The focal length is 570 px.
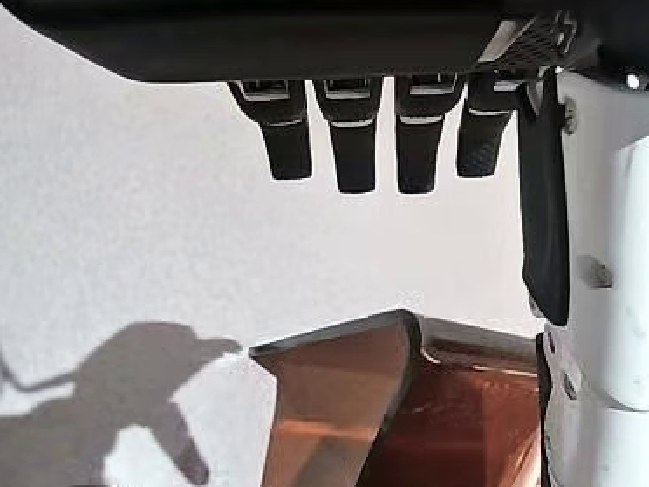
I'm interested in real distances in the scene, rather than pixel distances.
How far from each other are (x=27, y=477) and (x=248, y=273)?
0.28 meters

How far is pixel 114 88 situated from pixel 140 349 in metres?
0.31

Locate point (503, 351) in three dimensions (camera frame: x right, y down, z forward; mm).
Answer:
(104, 63, 322)

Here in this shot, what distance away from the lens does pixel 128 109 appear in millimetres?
684

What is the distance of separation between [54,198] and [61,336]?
0.473ft

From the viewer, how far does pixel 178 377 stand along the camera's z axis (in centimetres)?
59.5

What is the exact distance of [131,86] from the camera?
0.70 metres

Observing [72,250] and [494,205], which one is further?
[494,205]

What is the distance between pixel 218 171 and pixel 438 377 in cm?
47.5

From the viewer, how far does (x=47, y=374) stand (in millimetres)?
549

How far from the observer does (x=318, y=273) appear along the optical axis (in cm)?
71.1

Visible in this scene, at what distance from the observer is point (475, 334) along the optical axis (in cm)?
32.2

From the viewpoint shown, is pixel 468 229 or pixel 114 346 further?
pixel 468 229

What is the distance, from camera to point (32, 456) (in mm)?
522

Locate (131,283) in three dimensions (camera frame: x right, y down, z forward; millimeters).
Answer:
(-198, 41, 611)

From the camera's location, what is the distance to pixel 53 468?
0.52m

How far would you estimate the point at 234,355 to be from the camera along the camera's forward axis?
2.057ft

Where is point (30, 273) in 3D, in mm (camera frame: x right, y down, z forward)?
(-279, 28, 575)

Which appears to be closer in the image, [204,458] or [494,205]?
[204,458]

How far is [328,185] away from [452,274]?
21.9 centimetres

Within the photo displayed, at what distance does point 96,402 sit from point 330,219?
1.127 ft
